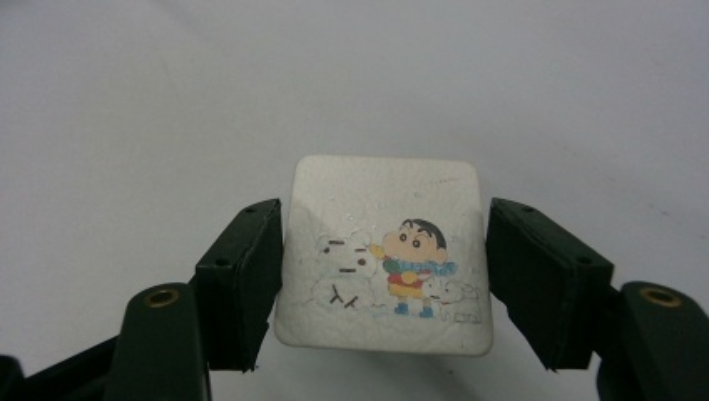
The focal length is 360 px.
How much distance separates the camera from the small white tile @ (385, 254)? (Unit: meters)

0.090 meters.

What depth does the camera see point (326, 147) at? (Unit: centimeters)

18.1 centimeters.

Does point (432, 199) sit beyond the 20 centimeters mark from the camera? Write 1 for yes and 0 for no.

0

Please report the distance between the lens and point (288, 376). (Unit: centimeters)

13.0 centimeters.

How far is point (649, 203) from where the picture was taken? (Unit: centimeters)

15.9 centimeters.

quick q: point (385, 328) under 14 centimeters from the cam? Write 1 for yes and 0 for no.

1

